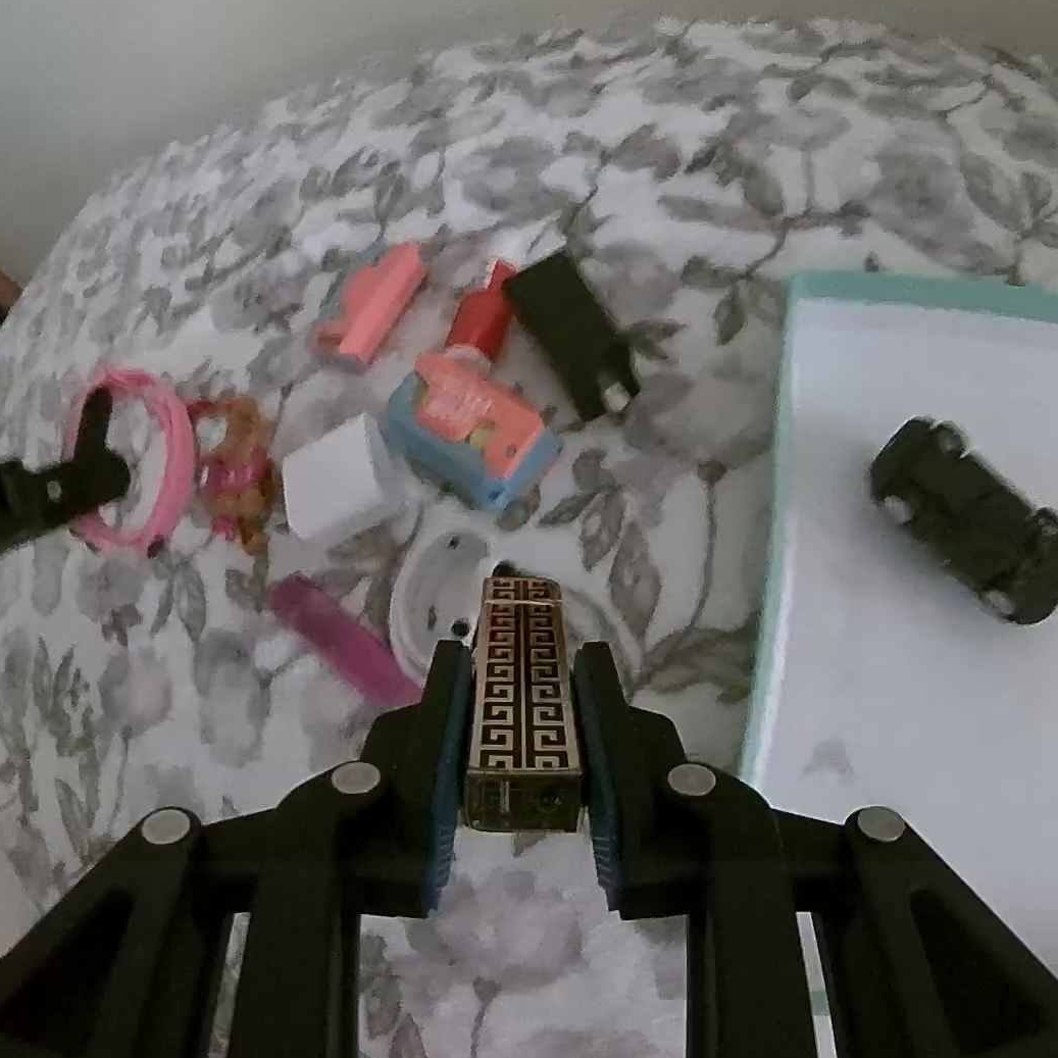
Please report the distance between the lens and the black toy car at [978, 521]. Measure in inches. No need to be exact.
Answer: 6 inches
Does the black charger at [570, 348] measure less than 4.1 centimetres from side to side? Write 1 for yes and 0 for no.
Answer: 1
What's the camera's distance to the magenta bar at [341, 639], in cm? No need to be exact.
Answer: 22 centimetres
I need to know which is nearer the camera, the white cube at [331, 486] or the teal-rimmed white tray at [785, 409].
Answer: The teal-rimmed white tray
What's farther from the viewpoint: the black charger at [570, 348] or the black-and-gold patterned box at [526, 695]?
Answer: The black charger
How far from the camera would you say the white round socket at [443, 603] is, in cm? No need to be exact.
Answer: 23 centimetres
